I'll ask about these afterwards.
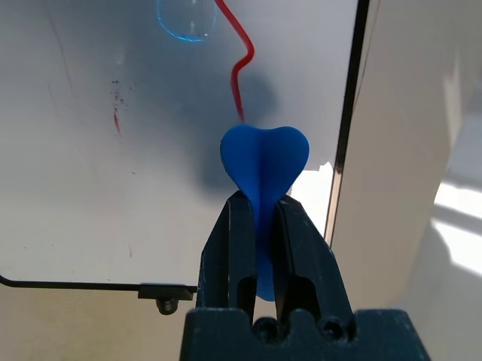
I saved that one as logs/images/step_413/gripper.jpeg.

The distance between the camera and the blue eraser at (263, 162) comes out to 0.112 m.
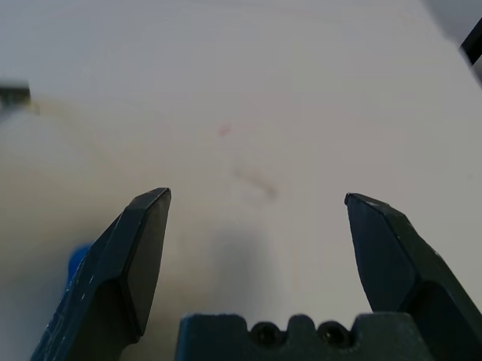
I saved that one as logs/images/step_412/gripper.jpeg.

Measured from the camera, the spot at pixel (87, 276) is 0.076 m away.
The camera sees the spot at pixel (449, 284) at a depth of 0.074 m.
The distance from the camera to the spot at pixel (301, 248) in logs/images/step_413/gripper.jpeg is 0.088 m.
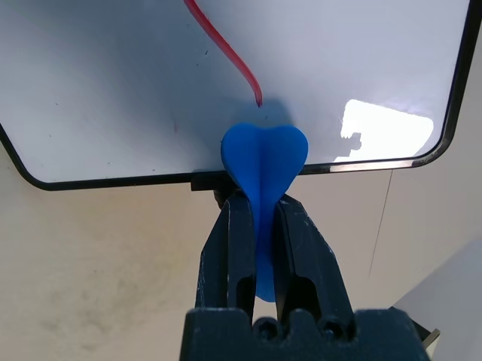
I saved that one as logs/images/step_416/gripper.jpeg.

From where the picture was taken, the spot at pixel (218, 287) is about 0.077 m away.
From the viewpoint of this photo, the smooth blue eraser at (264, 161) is 0.113 m away.
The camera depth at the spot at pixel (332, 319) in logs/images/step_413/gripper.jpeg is 0.066 m.
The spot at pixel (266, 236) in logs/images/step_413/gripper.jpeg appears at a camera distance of 0.111 m.
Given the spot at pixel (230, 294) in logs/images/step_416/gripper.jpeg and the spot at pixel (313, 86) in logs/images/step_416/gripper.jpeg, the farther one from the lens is the spot at pixel (313, 86) in logs/images/step_416/gripper.jpeg.
